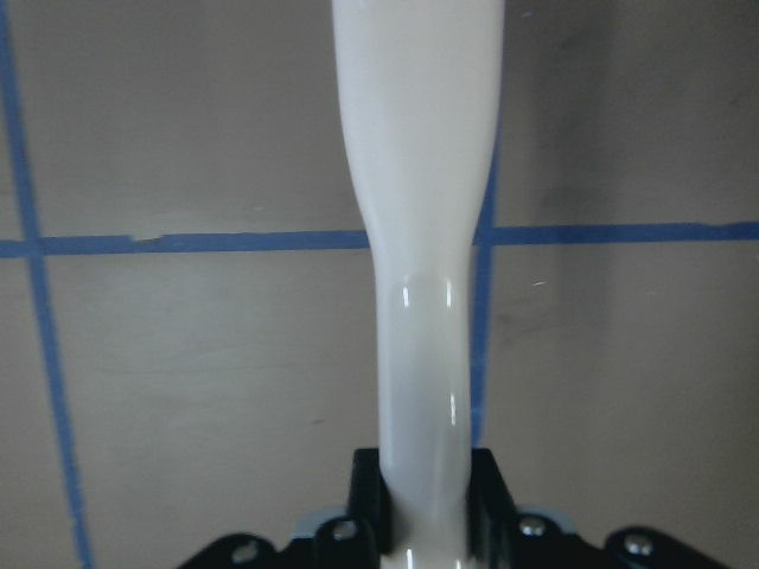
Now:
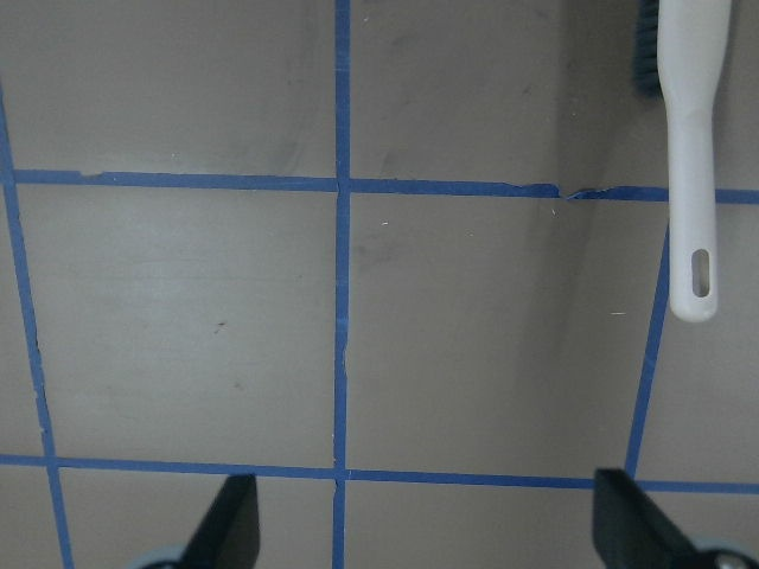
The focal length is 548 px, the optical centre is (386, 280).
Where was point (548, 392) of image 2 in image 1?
[740, 485]
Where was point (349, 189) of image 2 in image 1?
[492, 241]
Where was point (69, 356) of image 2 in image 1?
[117, 472]
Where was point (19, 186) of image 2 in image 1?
[50, 258]
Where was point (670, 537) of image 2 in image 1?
on the gripper
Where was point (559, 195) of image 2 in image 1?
out of view
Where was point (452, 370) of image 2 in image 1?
[620, 464]
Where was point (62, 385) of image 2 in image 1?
[108, 510]
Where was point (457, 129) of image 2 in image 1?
[638, 157]
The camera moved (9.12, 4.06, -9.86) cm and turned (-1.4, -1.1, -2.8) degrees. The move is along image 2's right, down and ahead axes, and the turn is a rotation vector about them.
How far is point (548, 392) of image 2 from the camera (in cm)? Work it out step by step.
In image 1: (740, 485)
Lens distortion: small
With the camera's turn undone = (740, 485) rotated by (1.4, 1.1, 2.8) degrees = (742, 490)
Shift in x = 742 - 548 = 194 px
Pixels from centre = 742 - 386 = 356 px
Depth = (focal length * move right - pixels from centre * move ahead) / shift = (548 * 9.12 - 356 * (-9.86)) / 194 = (4997.76 - (-3510.16)) / 194 = 8507.92 / 194 = 43.9 cm
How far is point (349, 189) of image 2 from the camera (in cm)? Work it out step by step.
In image 1: (492, 241)
Lens distortion: small
With the camera's turn undone = (492, 241) rotated by (1.4, 1.1, 2.8) degrees = (505, 233)
Shift in x = 505 - 349 = 156 px
Pixels from centre = 505 - 386 = 119 px
Depth = (focal length * move right - pixels from centre * move ahead) / shift = (548 * 9.12 - 119 * (-9.86)) / 156 = (4997.76 - (-1173.34)) / 156 = 6171.1 / 156 = 39.6 cm
